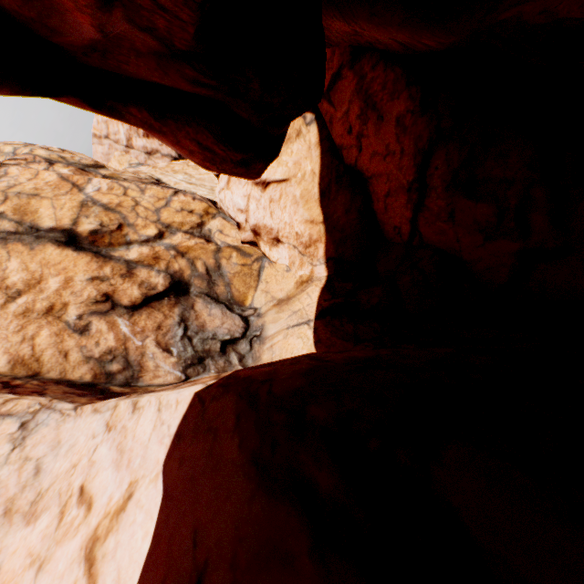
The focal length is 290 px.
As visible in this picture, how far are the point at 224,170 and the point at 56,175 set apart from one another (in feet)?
49.5

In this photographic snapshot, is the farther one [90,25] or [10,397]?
[10,397]

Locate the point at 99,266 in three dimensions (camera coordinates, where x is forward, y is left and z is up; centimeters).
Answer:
(1353, 890, 116)

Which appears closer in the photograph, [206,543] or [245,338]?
[206,543]

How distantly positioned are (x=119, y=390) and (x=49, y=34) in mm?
10992

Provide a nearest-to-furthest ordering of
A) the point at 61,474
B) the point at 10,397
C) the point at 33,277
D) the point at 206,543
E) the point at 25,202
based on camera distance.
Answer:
the point at 206,543 → the point at 61,474 → the point at 10,397 → the point at 33,277 → the point at 25,202

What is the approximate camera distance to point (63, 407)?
8.12m

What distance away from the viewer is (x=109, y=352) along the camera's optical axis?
12117 millimetres

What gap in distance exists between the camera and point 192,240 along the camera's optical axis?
15.7 m

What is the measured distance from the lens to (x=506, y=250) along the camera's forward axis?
9.12 metres

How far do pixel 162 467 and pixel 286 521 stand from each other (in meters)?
2.39

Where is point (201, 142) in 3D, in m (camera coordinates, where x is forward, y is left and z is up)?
(4.82, 1.50, 2.46)

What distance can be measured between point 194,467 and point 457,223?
10.4 metres

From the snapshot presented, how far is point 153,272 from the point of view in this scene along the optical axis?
1436 cm

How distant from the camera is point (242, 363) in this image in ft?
45.4

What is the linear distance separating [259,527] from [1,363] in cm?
1247

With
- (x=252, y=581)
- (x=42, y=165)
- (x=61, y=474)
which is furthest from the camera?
(x=42, y=165)

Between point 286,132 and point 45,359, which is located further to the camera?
point 45,359

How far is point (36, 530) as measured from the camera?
534cm

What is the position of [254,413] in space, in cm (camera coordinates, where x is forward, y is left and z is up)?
(420, 54, -175)

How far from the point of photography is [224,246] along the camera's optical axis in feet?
52.3

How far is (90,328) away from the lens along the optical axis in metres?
12.3

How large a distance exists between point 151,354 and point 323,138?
12.4m
